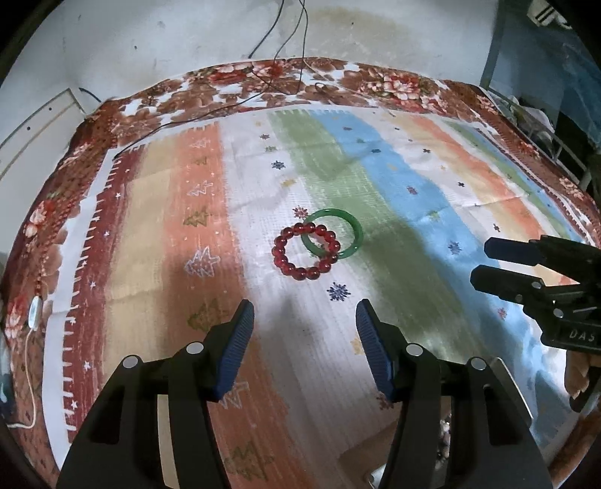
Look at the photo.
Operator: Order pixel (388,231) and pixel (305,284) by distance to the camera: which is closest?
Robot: Pixel (305,284).
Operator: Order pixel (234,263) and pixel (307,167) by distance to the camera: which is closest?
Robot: Pixel (234,263).
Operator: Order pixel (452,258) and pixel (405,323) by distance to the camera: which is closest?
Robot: Pixel (405,323).
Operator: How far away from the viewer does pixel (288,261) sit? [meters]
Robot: Approx. 0.250 m.
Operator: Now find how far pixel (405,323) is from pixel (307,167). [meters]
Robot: Approx. 0.273 m.
